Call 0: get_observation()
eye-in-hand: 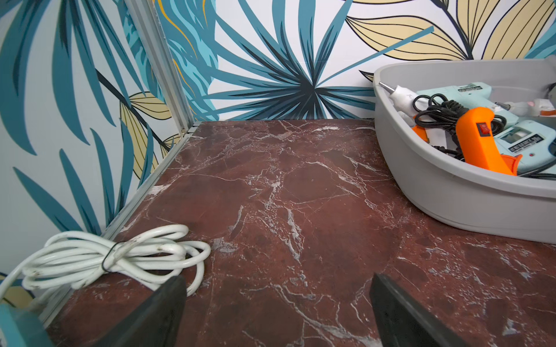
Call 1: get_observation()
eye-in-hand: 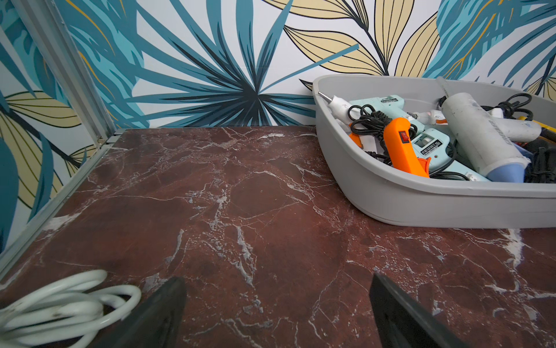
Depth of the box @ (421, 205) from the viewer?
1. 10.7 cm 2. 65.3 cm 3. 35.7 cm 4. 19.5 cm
4

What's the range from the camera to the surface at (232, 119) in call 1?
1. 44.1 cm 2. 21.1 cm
1

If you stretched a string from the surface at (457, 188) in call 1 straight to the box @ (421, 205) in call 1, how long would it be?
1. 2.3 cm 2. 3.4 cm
2

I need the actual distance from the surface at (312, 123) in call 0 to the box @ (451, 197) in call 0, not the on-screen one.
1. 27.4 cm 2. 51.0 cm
1

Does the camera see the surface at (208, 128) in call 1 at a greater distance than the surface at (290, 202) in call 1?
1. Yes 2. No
1

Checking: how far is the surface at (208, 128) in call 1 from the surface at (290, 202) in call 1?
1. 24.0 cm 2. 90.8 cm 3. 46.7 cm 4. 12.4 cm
1

